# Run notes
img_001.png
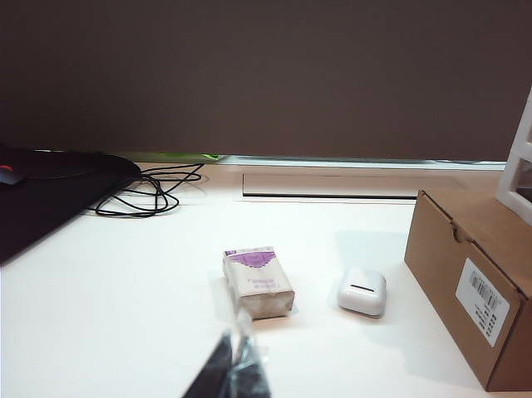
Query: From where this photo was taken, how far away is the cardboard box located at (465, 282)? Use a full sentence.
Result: Judging by eye, the cardboard box located at (465, 282) is 319 millimeters from the camera.
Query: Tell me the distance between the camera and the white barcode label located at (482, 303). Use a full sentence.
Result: The range from the camera to the white barcode label located at (482, 303) is 297 millimeters.
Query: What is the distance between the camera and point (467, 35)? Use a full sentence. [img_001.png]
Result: From the lens, point (467, 35) is about 594 millimeters away.
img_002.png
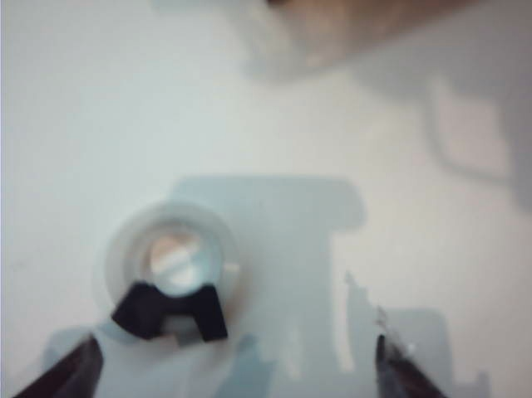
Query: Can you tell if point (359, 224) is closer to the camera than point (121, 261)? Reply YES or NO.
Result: NO
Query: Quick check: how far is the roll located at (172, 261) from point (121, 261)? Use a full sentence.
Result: The distance separating the roll located at (172, 261) and point (121, 261) is roughly 19 millimeters.
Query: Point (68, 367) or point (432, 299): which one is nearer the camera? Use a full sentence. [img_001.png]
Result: When point (68, 367) and point (432, 299) are compared by distance to the camera, the closer is point (68, 367).
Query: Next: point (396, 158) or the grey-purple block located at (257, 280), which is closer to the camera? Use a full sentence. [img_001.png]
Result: Weighing point (396, 158) against the grey-purple block located at (257, 280) for camera distance, the nearer is the grey-purple block located at (257, 280).
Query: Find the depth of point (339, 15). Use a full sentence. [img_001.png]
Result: Point (339, 15) appears at a camera distance of 573 millimeters.
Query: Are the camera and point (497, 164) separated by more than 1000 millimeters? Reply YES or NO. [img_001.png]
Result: NO
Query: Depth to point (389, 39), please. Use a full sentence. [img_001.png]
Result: Looking through the camera, point (389, 39) is about 592 millimeters away.
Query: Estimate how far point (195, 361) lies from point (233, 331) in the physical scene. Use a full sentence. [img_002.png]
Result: The distance separating point (233, 331) and point (195, 361) is roughly 18 millimeters.
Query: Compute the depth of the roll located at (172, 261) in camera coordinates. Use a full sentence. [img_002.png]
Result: The depth of the roll located at (172, 261) is 154 millimeters.
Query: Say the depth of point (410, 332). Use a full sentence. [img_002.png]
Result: The estimated depth of point (410, 332) from the camera is 161 millimeters.
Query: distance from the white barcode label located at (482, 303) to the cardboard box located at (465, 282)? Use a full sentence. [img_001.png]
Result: The 3D distance between the white barcode label located at (482, 303) and the cardboard box located at (465, 282) comes to 25 millimeters.
